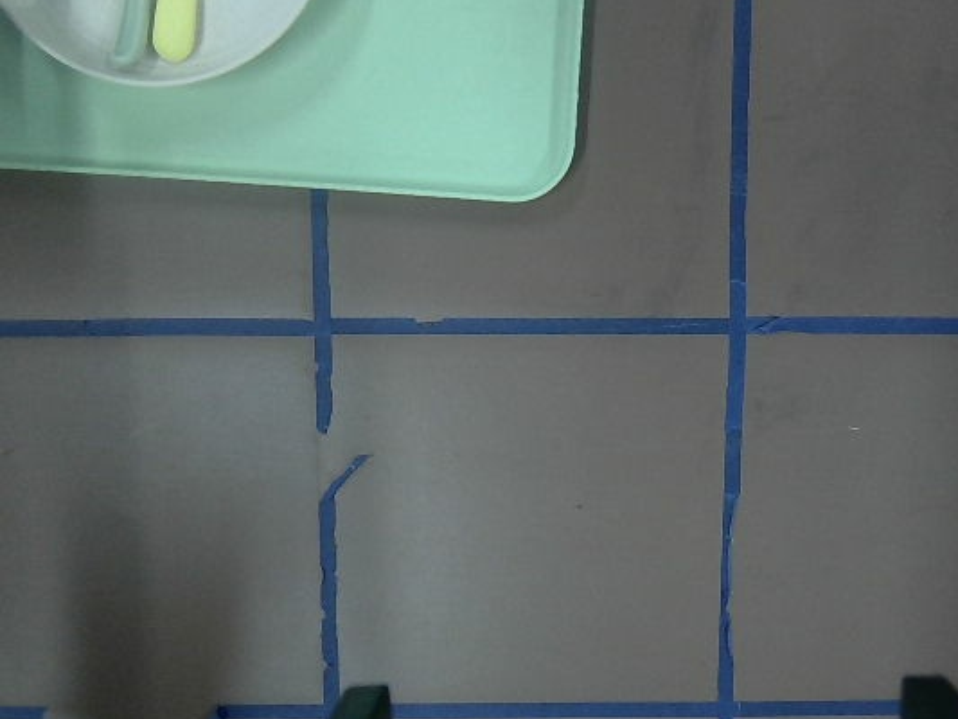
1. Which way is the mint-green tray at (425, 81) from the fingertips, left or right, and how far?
10.0 cm to the left.
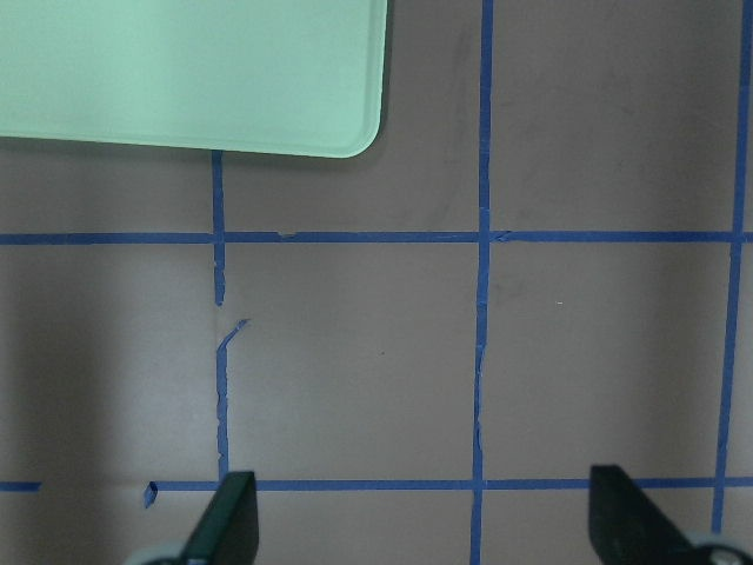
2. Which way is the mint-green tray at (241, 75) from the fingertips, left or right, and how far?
13.4 cm to the left.
